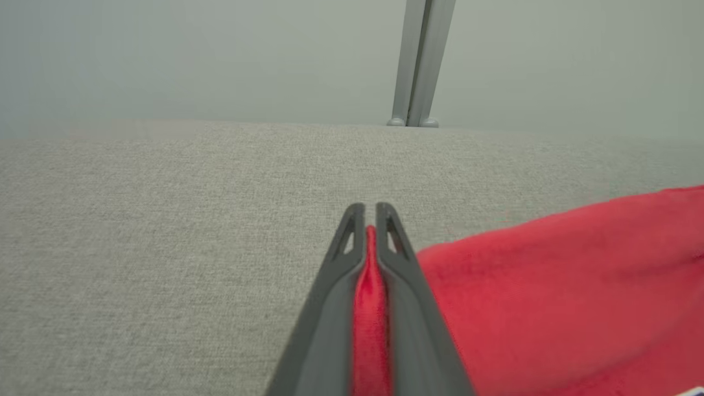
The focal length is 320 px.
How far from the bare grey metal strut at pixel (421, 45) is the spot at (693, 152)?
Options: 27.1 cm | 40.4 cm
40.4 cm
How far from the spot at (590, 32) is the blank pale grey wall at pixel (140, 39)?
Options: 76.6 cm | 136.8 cm
76.6 cm
How far from the spot at (253, 381) is the spot at (586, 282)?
Options: 16.5 cm | 10.4 cm
16.5 cm
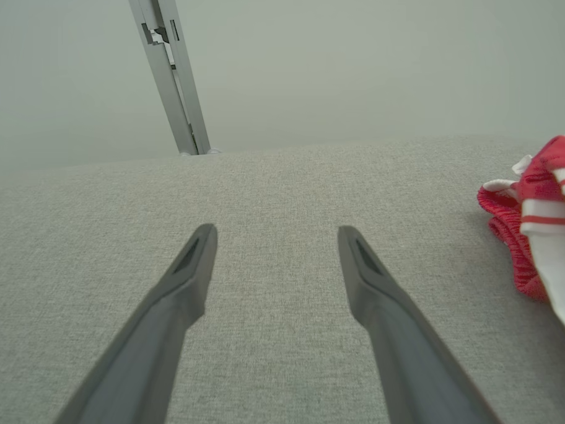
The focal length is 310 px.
How far from the spot at (562, 115) is the spot at (319, 51)?
Options: 13.6 cm | 55.4 cm | 27.5 cm | 111.9 cm
55.4 cm
How far from the spot at (471, 25) is the spot at (74, 59)?
Options: 280.4 cm | 145.6 cm | 39.3 cm | 75.6 cm
75.6 cm
How far from the spot at (261, 331) is the spot at (129, 16)?
Options: 61.8 cm | 115.3 cm
61.8 cm
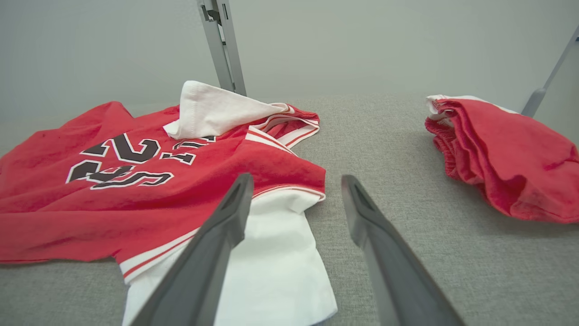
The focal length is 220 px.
How far from the spot at (296, 281) is the white sleeve at pixel (276, 266)?
Options: 4.6 cm | 7.4 cm | 2.8 cm | 1.8 cm
1.8 cm
How far from the spot at (336, 91) is the spot at (199, 73)?
Options: 66.2 cm | 42.3 cm | 103.6 cm | 27.0 cm
42.3 cm
How far from the spot at (283, 21) is the spot at (374, 150)?
Options: 49.4 cm | 23.7 cm
49.4 cm
